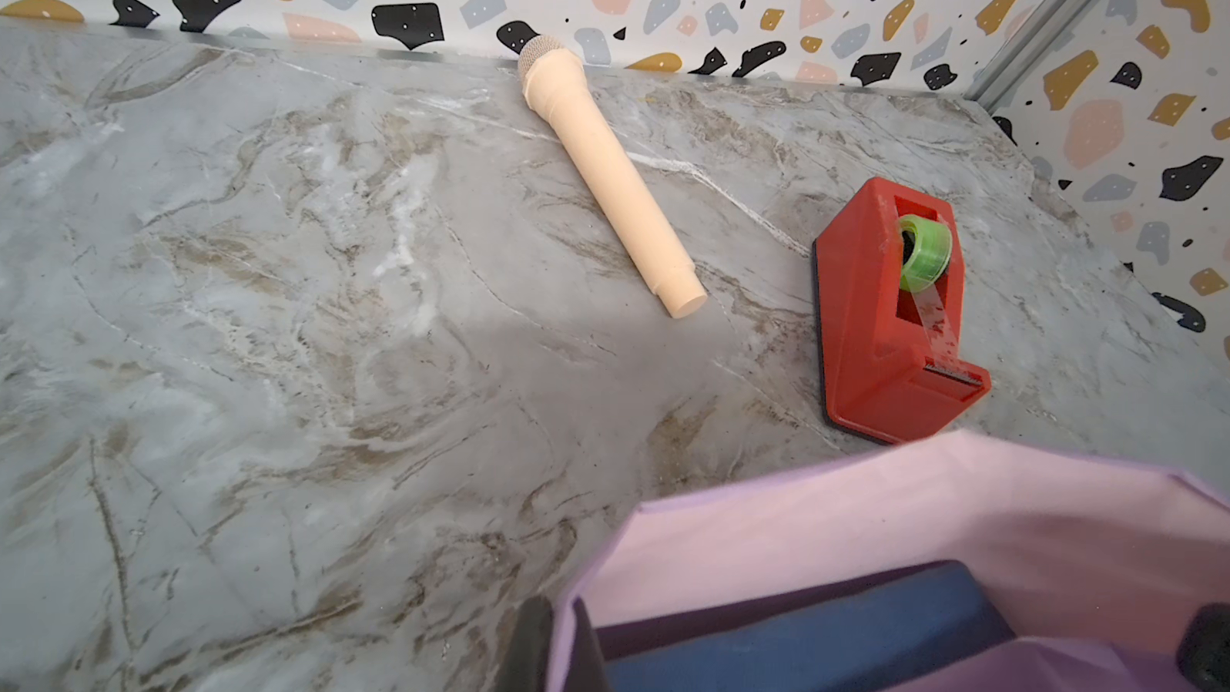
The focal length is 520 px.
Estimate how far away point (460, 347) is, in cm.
29.1
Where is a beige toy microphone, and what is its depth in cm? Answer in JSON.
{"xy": [550, 68], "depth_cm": 37.6}
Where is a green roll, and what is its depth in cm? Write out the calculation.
Pixel: (925, 236)
Edges: (925, 218), (926, 288)
Apparent span = √((926 − 925)² + (288 − 218)²) = 70 px
Physical span ≈ 3.9 cm
Depth = focal length × physical span ÷ apparent span = 520 × 3.9 ÷ 70 = 29.0 cm
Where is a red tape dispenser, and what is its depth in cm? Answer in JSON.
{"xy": [884, 258], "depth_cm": 30.8}
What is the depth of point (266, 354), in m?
0.266
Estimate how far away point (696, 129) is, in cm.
45.0
